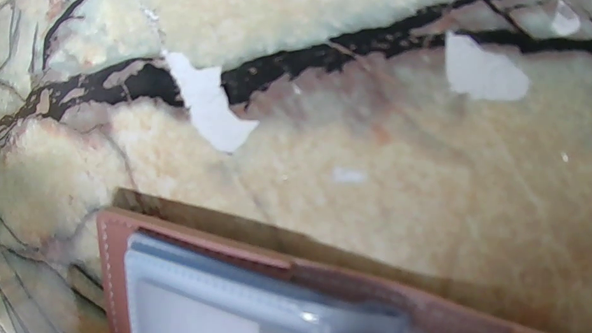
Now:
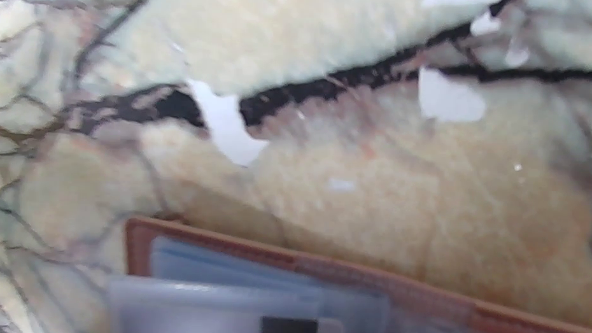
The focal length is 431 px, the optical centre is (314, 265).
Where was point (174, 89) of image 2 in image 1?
[147, 63]
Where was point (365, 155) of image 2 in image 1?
[378, 138]
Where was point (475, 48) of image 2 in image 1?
[515, 9]
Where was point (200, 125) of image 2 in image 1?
[179, 104]
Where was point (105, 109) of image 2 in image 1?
[75, 90]
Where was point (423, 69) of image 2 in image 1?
[451, 33]
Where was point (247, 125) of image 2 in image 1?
[232, 102]
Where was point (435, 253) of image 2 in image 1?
[463, 262]
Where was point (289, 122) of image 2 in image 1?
[282, 98]
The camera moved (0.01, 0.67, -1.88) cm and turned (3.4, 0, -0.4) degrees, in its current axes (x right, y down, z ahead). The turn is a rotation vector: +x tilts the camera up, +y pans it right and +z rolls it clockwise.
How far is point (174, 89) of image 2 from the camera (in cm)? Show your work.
Match in image 1: (147, 63)
Lens distortion: too large to triangulate
Depth by eye: about 11.1 cm
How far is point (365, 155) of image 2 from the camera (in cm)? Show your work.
Match in image 1: (378, 138)
Lens distortion: too large to triangulate
Depth by eye: about 9.4 cm
